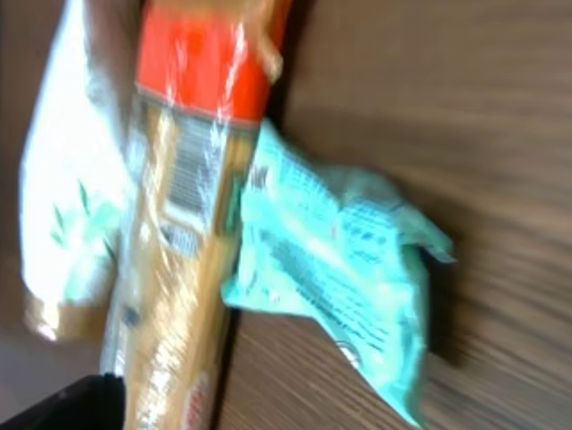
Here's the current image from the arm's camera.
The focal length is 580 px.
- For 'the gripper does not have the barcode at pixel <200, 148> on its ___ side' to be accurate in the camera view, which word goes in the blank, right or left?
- Right.
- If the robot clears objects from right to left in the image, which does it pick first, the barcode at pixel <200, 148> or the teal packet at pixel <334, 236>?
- The teal packet.
